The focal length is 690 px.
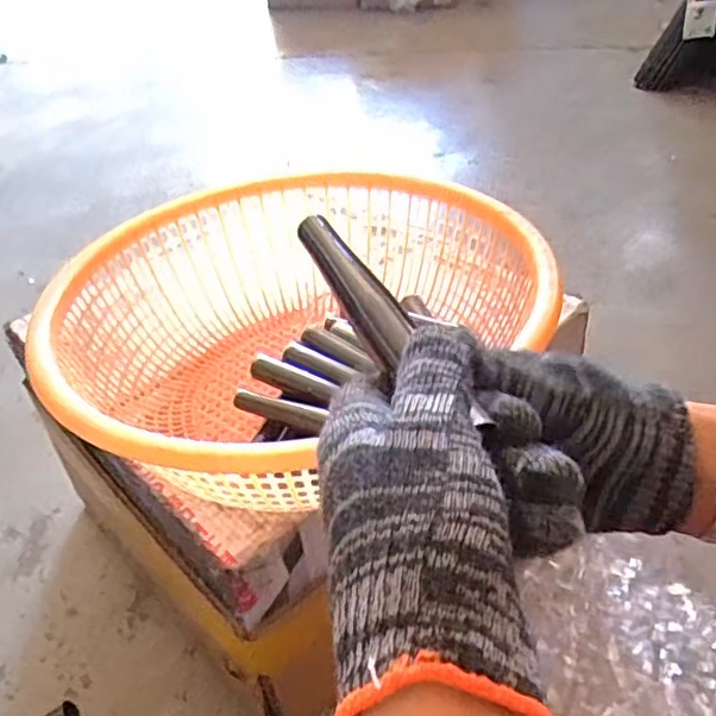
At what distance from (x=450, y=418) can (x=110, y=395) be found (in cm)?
45.1

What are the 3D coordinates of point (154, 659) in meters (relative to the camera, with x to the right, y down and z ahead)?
(-0.224, 0.332, 0.758)

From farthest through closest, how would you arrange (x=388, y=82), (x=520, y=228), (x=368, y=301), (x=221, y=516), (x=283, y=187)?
(x=388, y=82)
(x=283, y=187)
(x=520, y=228)
(x=221, y=516)
(x=368, y=301)

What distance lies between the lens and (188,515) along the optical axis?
1.751 ft

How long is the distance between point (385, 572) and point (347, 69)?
2294 millimetres

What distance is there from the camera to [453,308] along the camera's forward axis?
2.226 ft

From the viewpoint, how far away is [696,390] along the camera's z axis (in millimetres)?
1045

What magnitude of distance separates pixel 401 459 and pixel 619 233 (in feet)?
4.368

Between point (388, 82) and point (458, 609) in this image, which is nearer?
point (458, 609)

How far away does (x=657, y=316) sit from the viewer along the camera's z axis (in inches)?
45.07

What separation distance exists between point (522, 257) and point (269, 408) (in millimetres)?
244

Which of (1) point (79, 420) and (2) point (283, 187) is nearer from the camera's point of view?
(1) point (79, 420)

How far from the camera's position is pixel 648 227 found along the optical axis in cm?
139.7

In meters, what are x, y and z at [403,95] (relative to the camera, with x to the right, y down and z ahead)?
(0.142, -0.812, 2.135)

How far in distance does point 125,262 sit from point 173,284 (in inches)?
2.12

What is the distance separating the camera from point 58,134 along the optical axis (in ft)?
5.886

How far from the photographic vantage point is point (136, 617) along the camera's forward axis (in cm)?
79.0

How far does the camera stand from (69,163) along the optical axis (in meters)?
1.794

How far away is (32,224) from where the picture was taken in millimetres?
1495

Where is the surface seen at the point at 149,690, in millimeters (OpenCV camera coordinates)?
(-222, 354, 735)

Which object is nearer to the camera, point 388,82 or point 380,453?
point 380,453

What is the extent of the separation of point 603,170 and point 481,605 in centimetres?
155.8

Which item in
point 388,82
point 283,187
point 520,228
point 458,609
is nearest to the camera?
point 458,609
